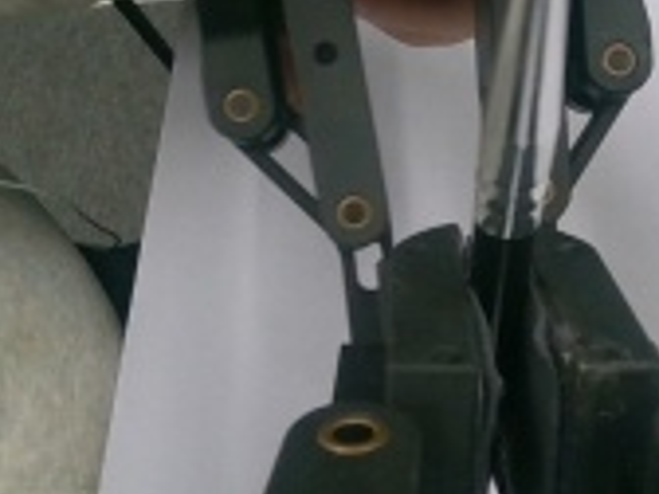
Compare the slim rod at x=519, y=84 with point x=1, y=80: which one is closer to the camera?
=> The slim rod at x=519, y=84
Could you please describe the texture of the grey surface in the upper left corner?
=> It has a fine, speckled texture, like fabric or carpet.
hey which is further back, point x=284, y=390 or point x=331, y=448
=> Point x=284, y=390
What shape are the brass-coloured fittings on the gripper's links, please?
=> Round rings
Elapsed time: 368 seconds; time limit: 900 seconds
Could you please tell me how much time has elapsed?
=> 368 seconds
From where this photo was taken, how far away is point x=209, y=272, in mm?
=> About 263 mm
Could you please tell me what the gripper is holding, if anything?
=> It is holding a slim rod with a shiny silver section and a black section.
